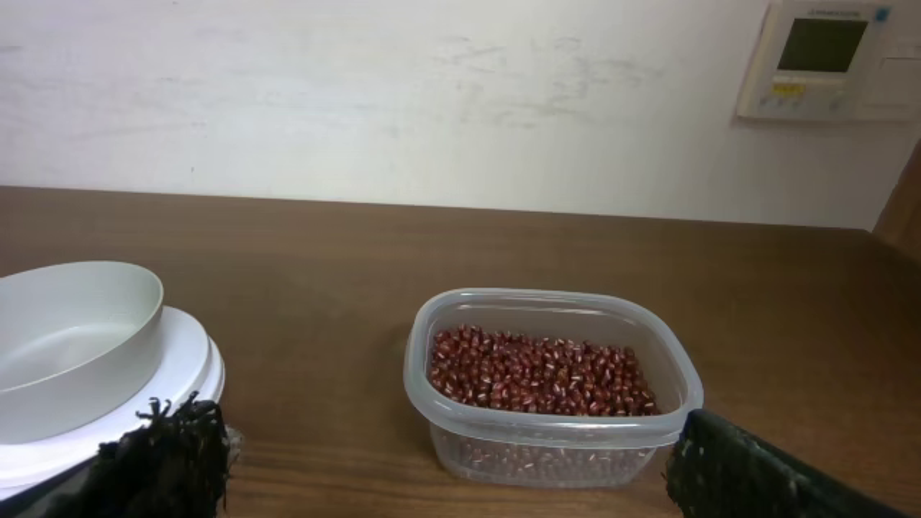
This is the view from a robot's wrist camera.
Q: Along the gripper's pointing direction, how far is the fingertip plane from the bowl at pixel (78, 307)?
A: 19.0 centimeters or so.
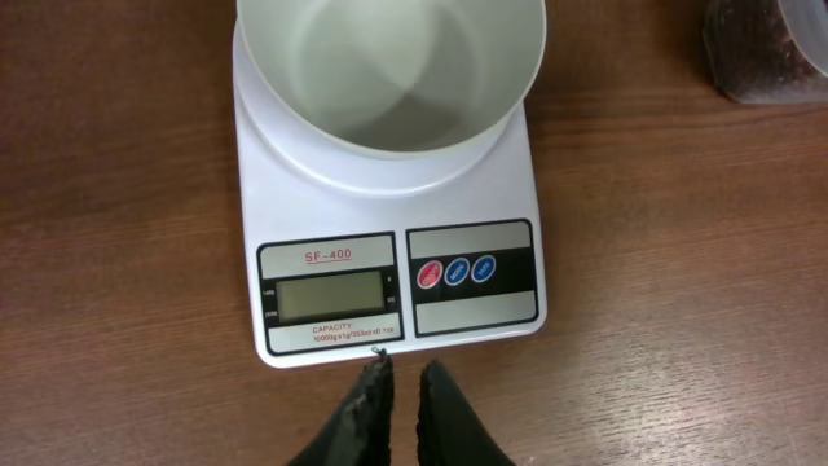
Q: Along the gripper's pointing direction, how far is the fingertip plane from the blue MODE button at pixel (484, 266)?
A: 12.1 centimeters or so.
